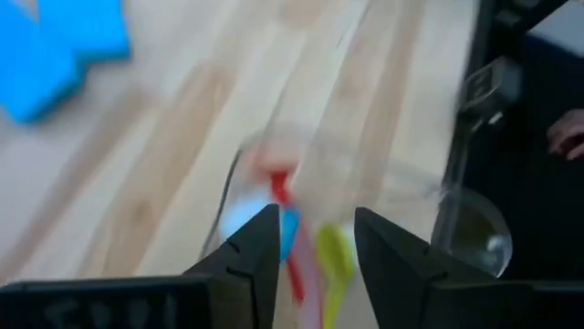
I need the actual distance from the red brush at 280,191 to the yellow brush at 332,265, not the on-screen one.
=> 8.2 centimeters
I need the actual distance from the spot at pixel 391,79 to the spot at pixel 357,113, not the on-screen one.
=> 6.8 centimeters
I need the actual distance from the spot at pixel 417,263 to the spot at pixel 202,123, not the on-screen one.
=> 24.6 centimeters
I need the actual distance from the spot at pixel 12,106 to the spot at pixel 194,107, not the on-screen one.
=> 13.5 centimeters
